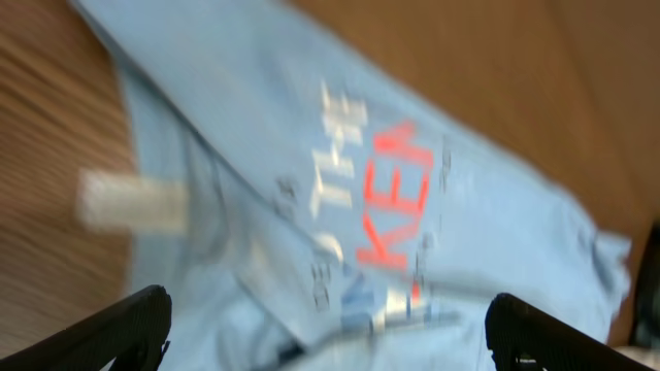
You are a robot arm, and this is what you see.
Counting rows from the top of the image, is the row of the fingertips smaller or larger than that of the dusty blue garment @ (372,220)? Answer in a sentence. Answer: The row number is larger for the fingertips.
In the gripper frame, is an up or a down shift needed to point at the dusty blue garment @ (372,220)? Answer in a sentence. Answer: Shift down.
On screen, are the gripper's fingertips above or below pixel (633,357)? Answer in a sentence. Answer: In the photo, the gripper's fingertips are above pixel (633,357).
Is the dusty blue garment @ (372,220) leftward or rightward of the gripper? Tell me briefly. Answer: right
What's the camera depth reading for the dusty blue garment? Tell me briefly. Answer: About 27 centimetres.
